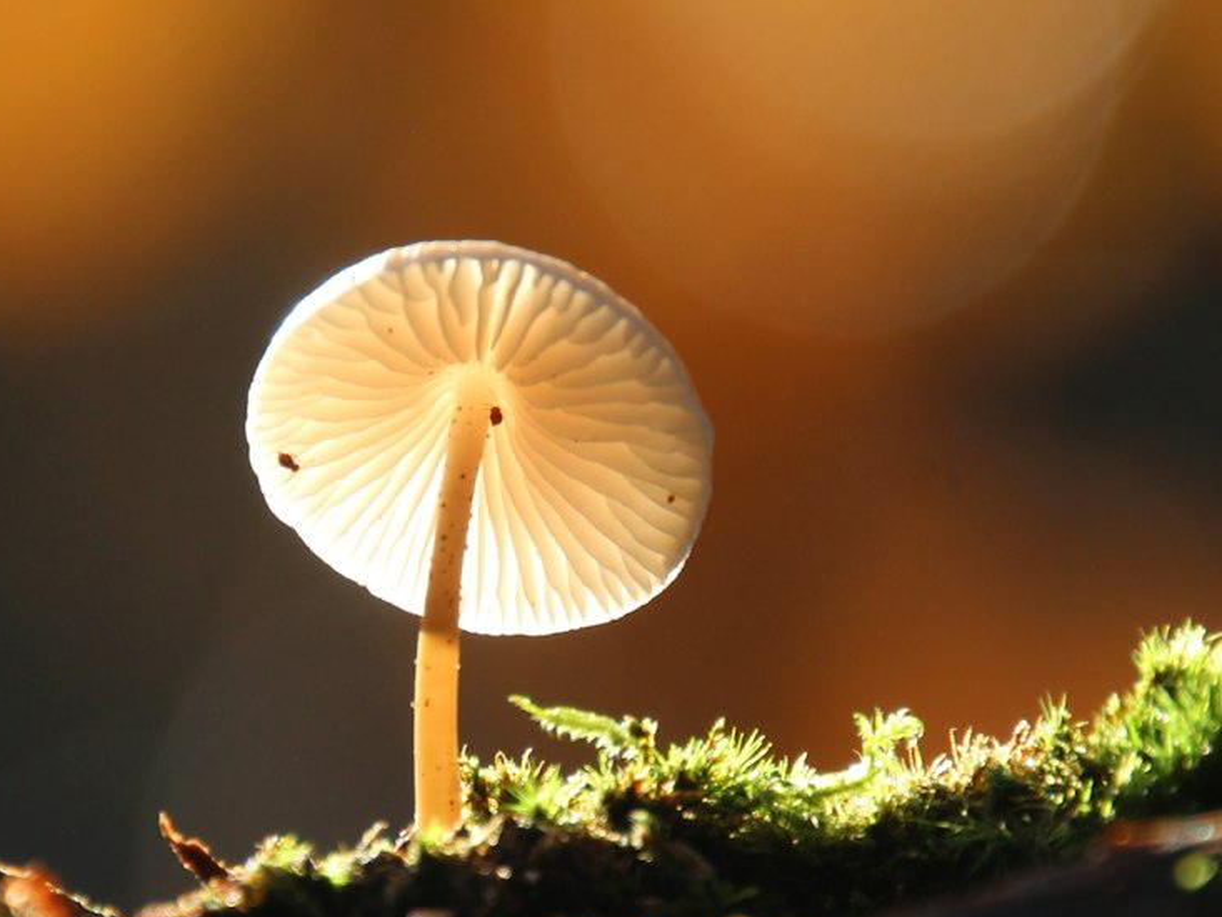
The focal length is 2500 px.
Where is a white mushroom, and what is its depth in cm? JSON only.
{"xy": [477, 452], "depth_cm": 9.4}
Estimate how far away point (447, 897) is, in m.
0.072
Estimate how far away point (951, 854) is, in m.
0.076
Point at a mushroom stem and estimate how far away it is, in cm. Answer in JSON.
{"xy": [442, 616], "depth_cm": 9.0}
